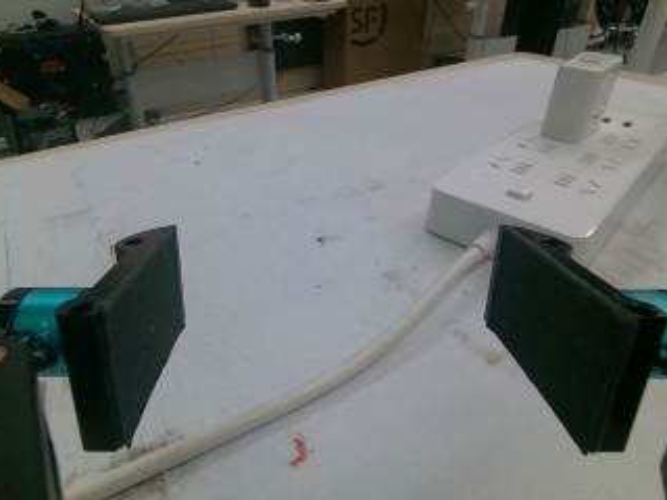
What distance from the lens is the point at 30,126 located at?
1.411 m

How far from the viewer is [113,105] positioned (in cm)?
240.8

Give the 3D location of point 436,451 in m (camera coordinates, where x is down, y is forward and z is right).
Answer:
(0.073, 0.167, 0.037)

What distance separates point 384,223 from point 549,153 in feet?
0.396

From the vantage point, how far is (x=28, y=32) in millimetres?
2114

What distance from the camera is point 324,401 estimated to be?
0.183m

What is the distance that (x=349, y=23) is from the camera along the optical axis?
240.7 cm

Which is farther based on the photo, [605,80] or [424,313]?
[605,80]

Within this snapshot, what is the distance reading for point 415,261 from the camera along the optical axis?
26.0 cm

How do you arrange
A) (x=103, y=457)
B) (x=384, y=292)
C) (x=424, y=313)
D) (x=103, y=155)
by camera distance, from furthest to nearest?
(x=103, y=155), (x=384, y=292), (x=424, y=313), (x=103, y=457)

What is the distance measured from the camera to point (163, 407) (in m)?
0.178

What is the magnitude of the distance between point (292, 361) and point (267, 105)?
0.367m

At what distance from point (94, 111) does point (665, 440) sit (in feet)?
9.055

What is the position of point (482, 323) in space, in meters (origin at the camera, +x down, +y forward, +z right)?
(0.035, 0.220, 0.070)

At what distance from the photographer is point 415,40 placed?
2.651 metres

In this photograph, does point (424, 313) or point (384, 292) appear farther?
point (384, 292)

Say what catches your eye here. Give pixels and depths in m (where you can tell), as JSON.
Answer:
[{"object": "power strip", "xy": [551, 176], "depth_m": 0.281}, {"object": "brown cardboard box", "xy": [374, 34], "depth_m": 2.508}, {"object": "white round cable", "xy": [344, 369]}]

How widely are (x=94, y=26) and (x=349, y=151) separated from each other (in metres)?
1.244
